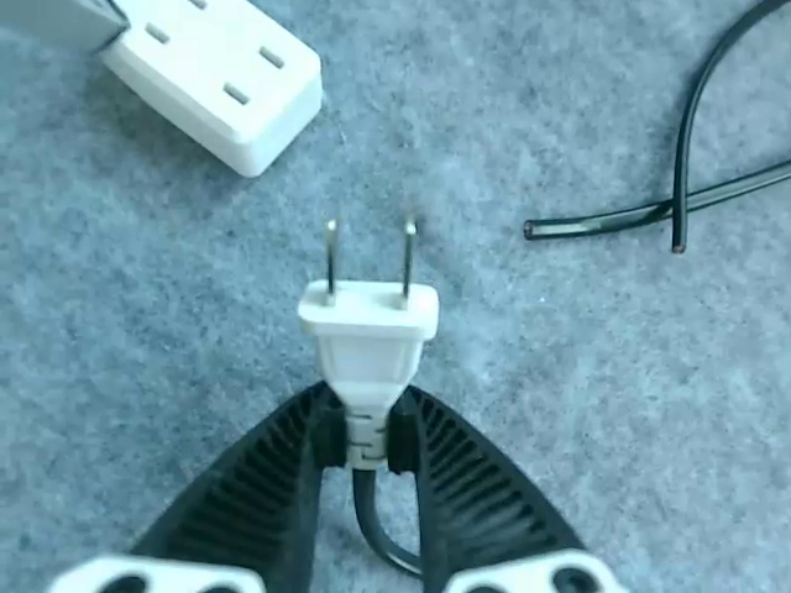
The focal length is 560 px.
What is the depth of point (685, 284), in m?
0.16
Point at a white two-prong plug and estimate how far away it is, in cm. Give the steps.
Pixel: (372, 328)
Endpoints: (319, 356), (438, 316)
Span in the image = sqrt((438 - 319)^2 + (356 - 316)^2) = 126 px
Physical span: about 2.4 cm
Distance from the camera = focal length * physical span / span in the image = 560 * 2.4 / 126 = 10.7 cm
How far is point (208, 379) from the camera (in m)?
0.13
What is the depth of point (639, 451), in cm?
14.8
